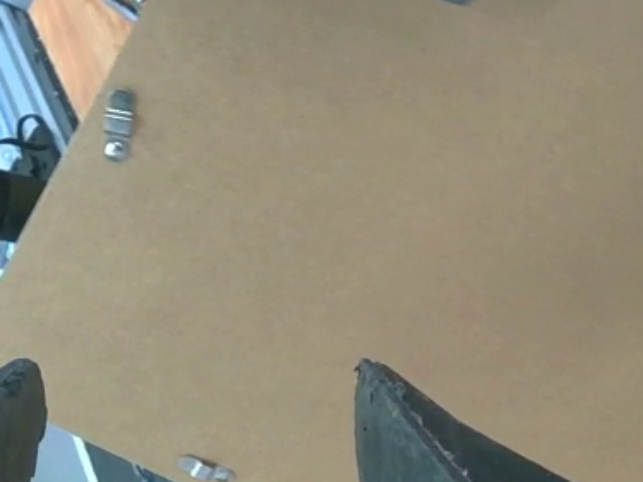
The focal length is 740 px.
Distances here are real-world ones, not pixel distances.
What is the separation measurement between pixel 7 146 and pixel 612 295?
0.641 m

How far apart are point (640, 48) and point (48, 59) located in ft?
2.152

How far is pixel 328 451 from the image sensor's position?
0.889ft

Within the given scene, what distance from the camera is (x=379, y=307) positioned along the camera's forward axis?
0.828 feet

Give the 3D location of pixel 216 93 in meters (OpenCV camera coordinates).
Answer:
(-0.031, -0.043, 0.218)

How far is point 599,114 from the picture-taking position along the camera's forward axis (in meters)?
0.235

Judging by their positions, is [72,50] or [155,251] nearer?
[155,251]

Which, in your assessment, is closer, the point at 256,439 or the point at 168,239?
the point at 168,239

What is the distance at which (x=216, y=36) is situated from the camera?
0.693ft

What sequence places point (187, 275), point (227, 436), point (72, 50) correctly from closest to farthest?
point (187, 275), point (227, 436), point (72, 50)

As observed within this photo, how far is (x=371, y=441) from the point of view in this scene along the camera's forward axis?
12.6cm

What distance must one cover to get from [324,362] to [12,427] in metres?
0.147

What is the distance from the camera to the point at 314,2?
0.694ft

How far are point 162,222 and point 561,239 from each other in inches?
5.08

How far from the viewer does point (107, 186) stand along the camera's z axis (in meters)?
0.225

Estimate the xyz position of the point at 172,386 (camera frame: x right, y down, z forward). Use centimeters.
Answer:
(-5.3, 5.1, 25.1)

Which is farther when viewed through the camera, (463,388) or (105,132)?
(463,388)

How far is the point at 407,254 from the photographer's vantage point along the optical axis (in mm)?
246

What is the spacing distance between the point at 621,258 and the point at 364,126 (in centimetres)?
9.9

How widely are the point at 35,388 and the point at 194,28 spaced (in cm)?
11.7

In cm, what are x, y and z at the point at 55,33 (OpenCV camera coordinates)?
(-27.2, -21.2, 73.3)

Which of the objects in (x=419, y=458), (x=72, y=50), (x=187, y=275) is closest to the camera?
(x=419, y=458)

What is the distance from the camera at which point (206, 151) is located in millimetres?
223
